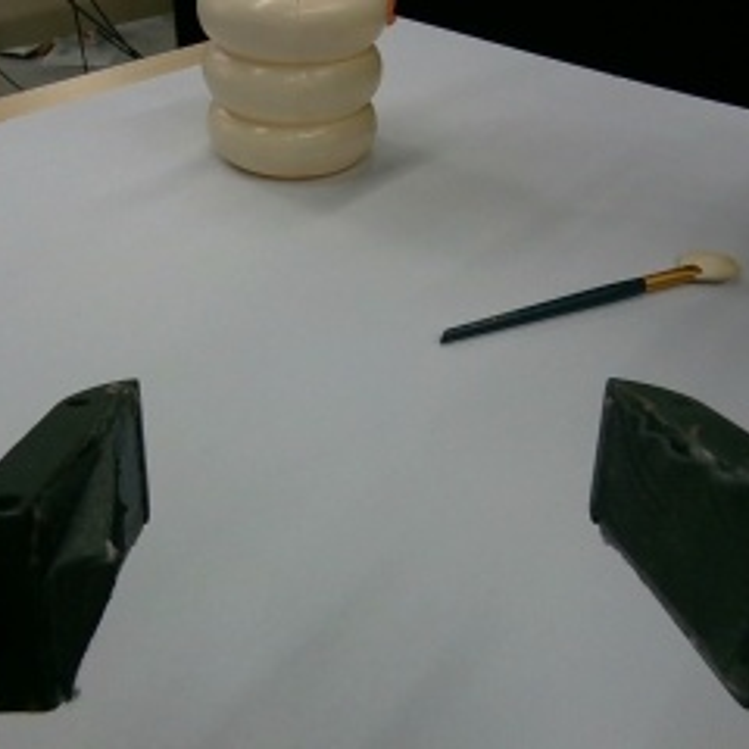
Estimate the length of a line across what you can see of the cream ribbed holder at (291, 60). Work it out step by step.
True span ~ 9.2 cm
Edges: (210, 88), (376, 88)
Span in the image = 376 - 210 = 166 px
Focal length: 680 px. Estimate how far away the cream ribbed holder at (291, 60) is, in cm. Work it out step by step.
Distance from the camera = focal length * true span / span in the image = 680 * 9.2 / 166 = 37.7 cm
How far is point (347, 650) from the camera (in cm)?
19.1
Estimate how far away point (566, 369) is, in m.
0.285
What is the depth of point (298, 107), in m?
0.362
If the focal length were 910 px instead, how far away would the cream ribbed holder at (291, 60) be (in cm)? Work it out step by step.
Distance from the camera = focal length * true span / span in the image = 910 * 9.2 / 166 = 50.4 cm
